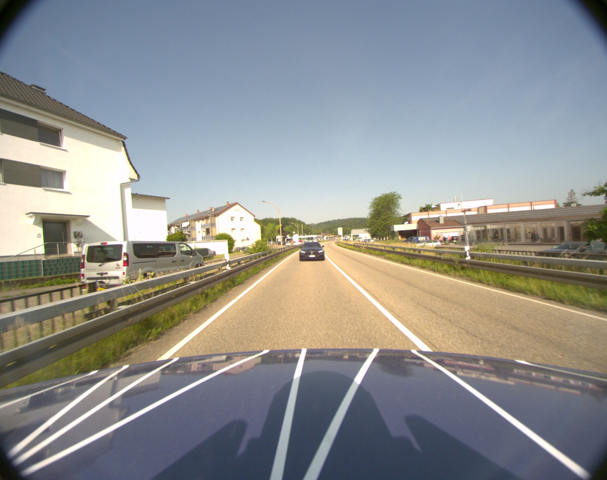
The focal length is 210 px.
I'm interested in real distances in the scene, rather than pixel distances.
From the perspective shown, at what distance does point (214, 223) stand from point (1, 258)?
35.1 metres

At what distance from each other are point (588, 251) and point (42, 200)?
35251mm

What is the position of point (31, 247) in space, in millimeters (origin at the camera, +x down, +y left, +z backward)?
(324, 16065, -12521)

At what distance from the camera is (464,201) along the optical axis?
7042cm

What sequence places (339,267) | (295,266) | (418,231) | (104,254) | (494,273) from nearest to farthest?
(494,273), (104,254), (339,267), (295,266), (418,231)

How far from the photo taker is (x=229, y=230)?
47.3m

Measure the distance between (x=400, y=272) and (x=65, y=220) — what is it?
20.7m

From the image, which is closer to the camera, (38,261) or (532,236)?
(38,261)

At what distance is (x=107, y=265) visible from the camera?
7.14m

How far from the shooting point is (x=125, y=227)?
55.6 feet

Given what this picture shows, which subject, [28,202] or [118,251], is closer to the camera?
[118,251]

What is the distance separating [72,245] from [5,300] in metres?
7.17

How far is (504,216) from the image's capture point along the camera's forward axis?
150 ft

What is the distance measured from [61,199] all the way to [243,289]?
15456 millimetres

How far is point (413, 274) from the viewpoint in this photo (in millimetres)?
9677

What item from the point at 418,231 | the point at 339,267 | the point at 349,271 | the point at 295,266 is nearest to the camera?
the point at 349,271

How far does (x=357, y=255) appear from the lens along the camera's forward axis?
2036 centimetres

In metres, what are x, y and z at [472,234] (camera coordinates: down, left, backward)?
(-1.57, -35.63, -45.24)

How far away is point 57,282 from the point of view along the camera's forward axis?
35.2 feet

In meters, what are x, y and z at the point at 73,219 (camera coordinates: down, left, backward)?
(-1.49, 15.23, -14.07)

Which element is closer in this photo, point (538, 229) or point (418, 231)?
point (538, 229)

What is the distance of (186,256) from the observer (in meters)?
10.5

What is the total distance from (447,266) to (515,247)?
30.5 metres
